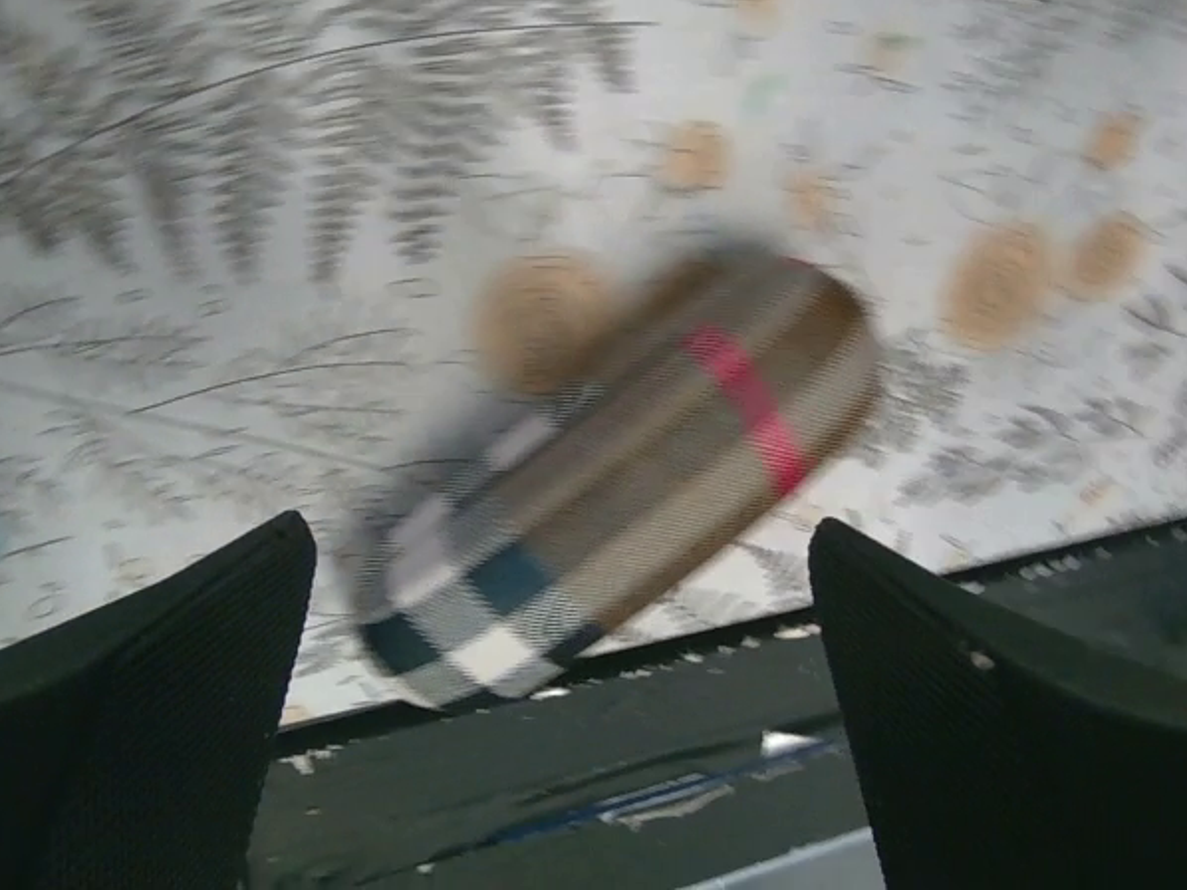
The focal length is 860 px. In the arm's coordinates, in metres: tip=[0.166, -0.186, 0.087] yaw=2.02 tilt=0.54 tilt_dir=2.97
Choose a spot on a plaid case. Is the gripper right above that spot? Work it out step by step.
Plaid case: pixel (624, 461)
Where the gripper would land: (462, 363)
Offset right in the picture ~ 0.030 m
Offset up in the picture ~ -0.016 m
Picture right, in the arm's axes = (cos(yaw), sin(yaw)) = (cos(2.02), sin(2.02)) = (-0.434, 0.901)
Picture up, in the arm's axes = (-sin(yaw), cos(yaw)) = (-0.901, -0.434)
Move = offset right * picture right + offset up * picture up = 0.030 * (-0.434, 0.901) + (-0.016) * (-0.901, -0.434) = (0.001, 0.034) m
Goal = tip + move = (0.166, -0.186) + (0.001, 0.034) = (0.167, -0.152) m
Distance to move = sqrt(0.001**2 + 0.034**2) = 0.034 m
Lined up (within 0.02 m)? 0.034 >= 0.02, so no
